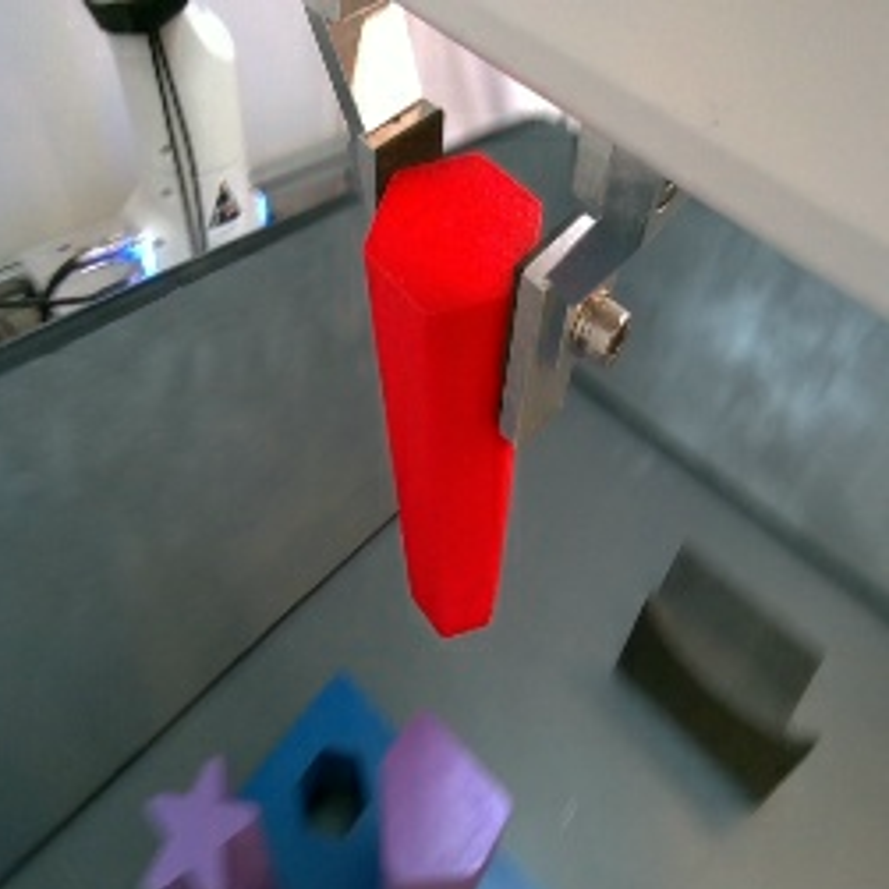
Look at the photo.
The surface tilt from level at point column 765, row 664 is 50 deg.
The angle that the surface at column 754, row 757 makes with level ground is 89 deg.
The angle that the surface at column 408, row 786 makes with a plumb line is 89 deg.
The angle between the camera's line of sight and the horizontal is 41 deg.
